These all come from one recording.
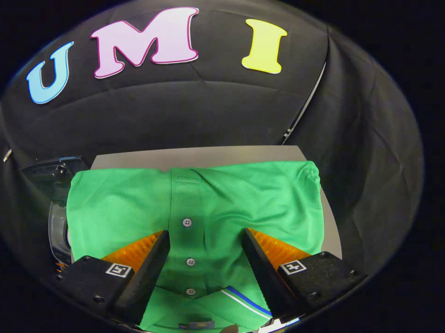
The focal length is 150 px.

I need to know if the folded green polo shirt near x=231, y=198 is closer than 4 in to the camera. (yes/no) no
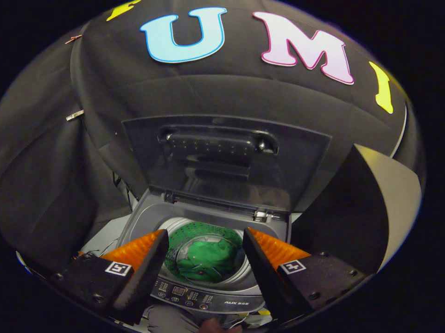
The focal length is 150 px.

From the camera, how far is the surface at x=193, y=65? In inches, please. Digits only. 15.5
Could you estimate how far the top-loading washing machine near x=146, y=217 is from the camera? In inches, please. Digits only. 13.3
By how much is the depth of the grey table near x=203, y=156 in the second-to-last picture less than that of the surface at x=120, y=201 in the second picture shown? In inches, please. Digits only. 30.9
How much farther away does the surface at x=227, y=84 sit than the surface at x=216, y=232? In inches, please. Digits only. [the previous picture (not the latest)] 12.8
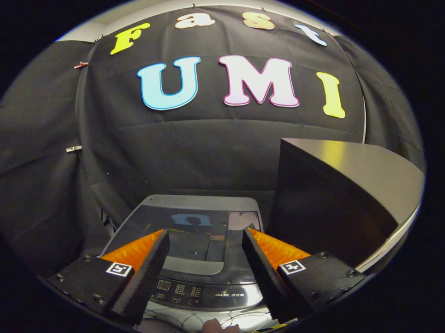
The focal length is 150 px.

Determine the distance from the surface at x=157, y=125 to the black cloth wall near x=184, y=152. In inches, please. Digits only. 8.0
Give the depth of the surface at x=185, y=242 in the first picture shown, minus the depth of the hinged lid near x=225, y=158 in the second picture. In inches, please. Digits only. -4.6
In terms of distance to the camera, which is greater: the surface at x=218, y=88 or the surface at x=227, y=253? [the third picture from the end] surface at x=218, y=88
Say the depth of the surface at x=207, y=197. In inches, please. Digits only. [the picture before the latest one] 13.8
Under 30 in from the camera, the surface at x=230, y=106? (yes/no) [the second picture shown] yes
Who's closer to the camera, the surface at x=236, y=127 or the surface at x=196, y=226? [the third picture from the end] surface at x=196, y=226
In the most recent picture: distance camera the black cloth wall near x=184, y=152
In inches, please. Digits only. 27.3
